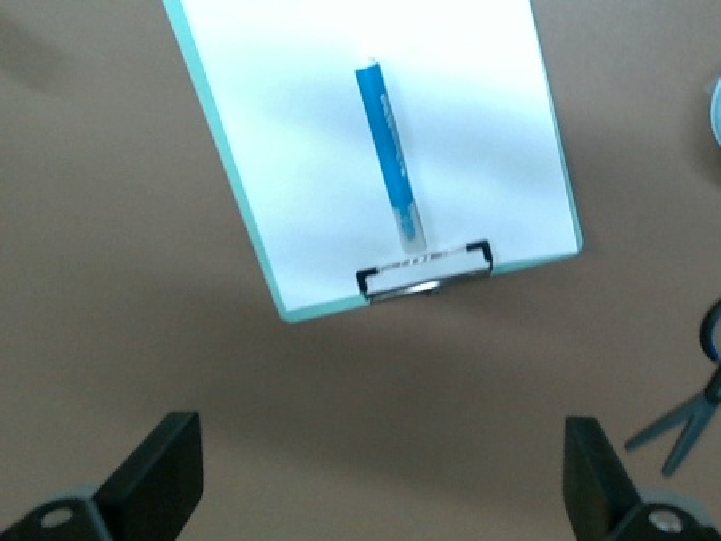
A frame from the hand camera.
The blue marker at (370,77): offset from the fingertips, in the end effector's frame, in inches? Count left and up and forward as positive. (+0.9, +4.5, +9.4)
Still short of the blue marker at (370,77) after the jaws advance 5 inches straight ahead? yep
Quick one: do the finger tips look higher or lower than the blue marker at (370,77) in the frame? lower
